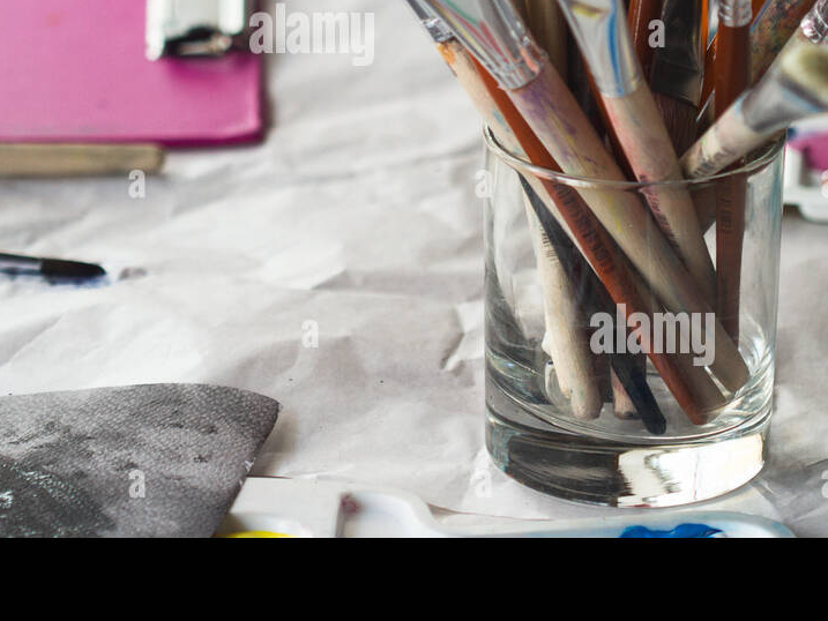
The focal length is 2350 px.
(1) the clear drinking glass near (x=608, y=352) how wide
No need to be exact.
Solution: I'd say 7 cm.
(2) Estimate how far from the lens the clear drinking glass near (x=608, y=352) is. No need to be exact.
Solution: Estimated at 59 cm.
